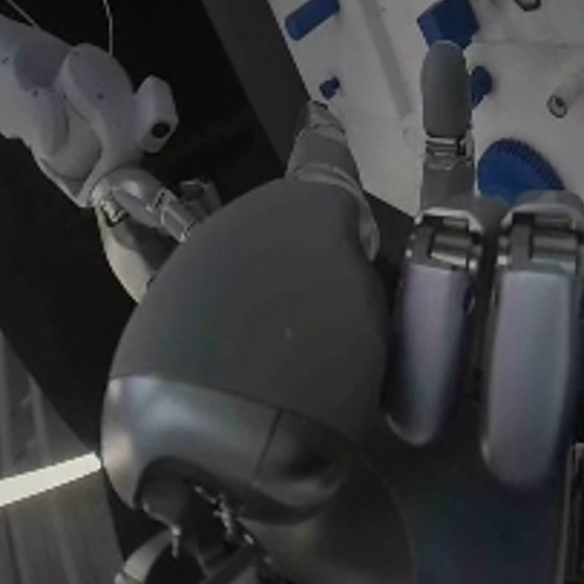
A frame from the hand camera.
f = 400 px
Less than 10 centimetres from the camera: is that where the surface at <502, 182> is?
no

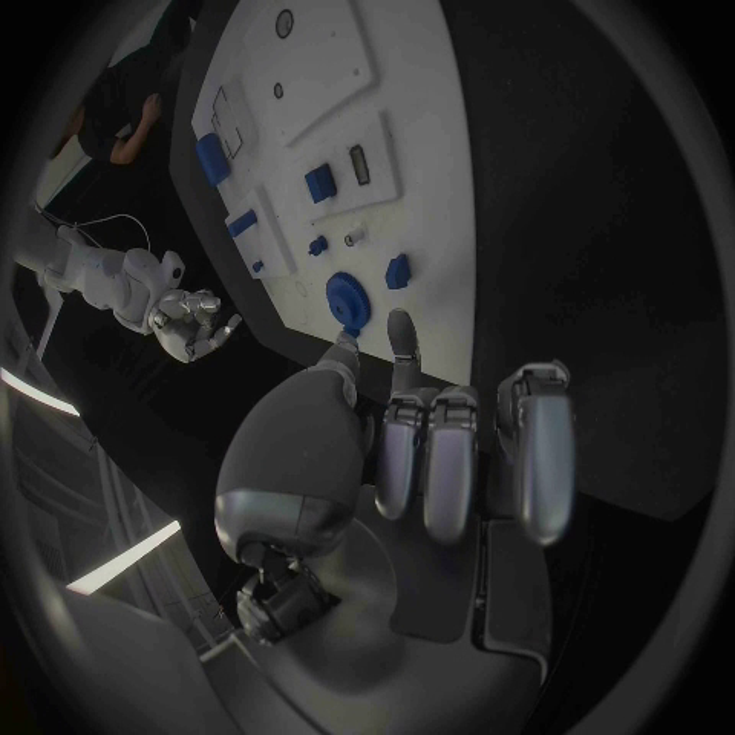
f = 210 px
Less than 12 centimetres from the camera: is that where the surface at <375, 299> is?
no

